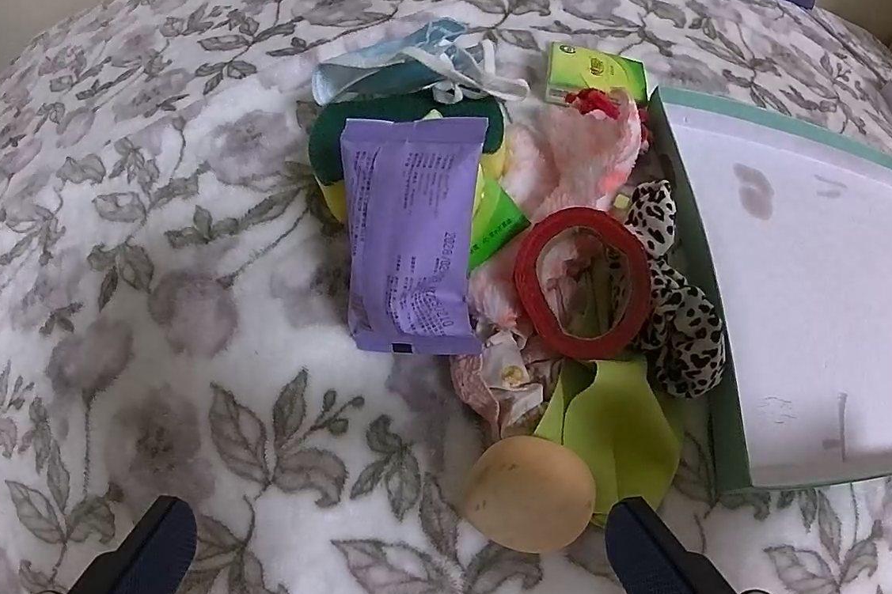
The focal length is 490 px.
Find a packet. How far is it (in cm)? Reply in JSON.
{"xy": [410, 173], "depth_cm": 16.8}
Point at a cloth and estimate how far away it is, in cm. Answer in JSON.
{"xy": [124, 240], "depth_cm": 26.5}
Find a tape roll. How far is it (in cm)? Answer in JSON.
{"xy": [599, 223], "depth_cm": 16.8}
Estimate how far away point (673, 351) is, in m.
0.17
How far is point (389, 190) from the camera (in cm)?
17.3
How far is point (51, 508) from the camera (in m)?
0.21
